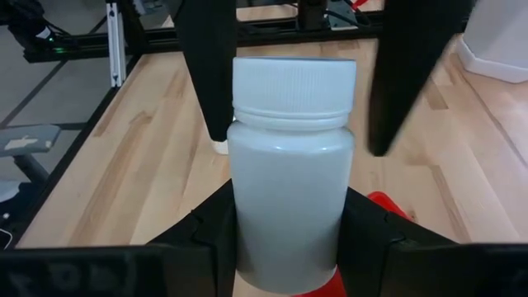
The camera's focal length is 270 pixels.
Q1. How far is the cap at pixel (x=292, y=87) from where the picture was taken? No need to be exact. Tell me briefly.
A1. 0.06 metres, roughly.

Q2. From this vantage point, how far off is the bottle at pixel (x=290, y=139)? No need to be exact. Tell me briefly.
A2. 0.07 metres from the camera.

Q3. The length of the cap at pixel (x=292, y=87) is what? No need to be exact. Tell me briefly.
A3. Around 0.03 metres long.

